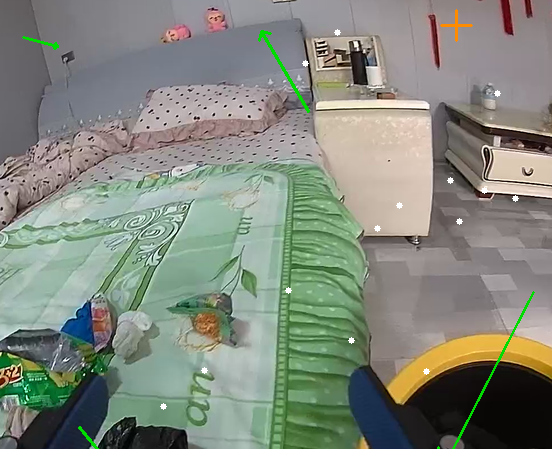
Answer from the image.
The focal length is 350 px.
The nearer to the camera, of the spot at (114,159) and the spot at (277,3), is the spot at (114,159).
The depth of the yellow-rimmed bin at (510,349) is 0.27 metres.
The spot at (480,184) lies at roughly 1.75 metres from the camera.
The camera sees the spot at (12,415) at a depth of 0.23 metres.
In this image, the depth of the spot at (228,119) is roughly 1.62 metres.
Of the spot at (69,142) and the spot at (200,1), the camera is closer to the spot at (69,142).
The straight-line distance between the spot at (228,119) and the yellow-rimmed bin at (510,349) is 1.55 metres.
